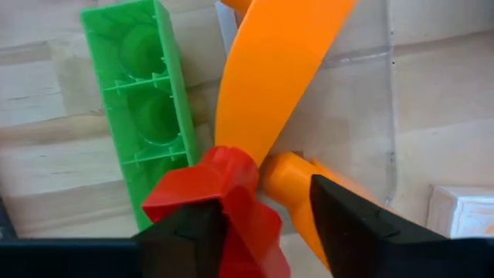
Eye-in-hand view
<question>What's the left-right separation from the fingertips to the green block near (147, 116) (inches)?</question>
<answer>left by 2.3</answer>
<question>sideways offset the red block near (225, 204) vs gripper
(Unit: inches)</question>
<answer>left by 0.7</answer>
<question>Approach-axis distance from fingertips to the green block near (147, 116), please. (Unit: inches) Number only.</question>
<answer>0.8</answer>
